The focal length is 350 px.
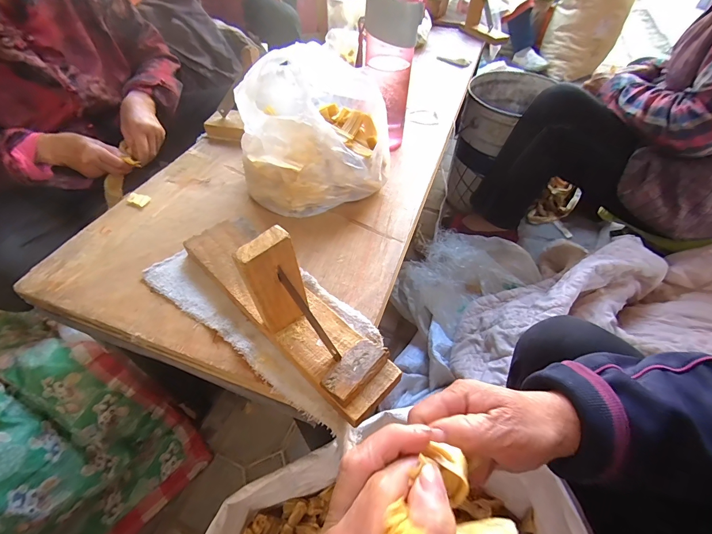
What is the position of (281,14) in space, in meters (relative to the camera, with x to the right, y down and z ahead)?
(-0.230, -0.775, 1.060)

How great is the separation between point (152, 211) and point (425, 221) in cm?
86.3

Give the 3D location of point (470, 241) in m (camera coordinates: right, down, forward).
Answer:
(0.309, -0.069, 0.933)

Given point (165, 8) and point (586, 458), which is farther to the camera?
point (165, 8)

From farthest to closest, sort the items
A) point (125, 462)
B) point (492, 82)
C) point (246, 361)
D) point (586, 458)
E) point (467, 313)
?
1. point (492, 82)
2. point (467, 313)
3. point (125, 462)
4. point (246, 361)
5. point (586, 458)

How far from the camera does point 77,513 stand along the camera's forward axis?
584 millimetres

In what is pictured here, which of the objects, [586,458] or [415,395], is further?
[415,395]

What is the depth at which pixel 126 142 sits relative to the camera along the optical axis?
638mm

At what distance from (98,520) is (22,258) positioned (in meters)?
0.461

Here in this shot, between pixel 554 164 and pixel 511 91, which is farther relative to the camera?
pixel 511 91

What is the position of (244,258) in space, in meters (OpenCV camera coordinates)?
(-0.080, -0.006, 0.247)

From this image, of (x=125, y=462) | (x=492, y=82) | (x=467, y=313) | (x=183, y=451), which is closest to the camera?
(x=125, y=462)

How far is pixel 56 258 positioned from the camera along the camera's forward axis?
411mm

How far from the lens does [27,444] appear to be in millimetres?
513

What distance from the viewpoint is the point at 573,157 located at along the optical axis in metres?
0.808

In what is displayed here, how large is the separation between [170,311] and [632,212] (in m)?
0.914

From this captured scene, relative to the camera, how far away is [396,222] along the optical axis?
0.456 metres

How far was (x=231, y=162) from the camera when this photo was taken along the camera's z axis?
21.47 inches

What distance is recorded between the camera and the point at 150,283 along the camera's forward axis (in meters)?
0.380

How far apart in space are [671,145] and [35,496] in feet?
4.046

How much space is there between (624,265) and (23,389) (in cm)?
107.5

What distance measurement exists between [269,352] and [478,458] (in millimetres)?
195

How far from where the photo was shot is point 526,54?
2105 mm
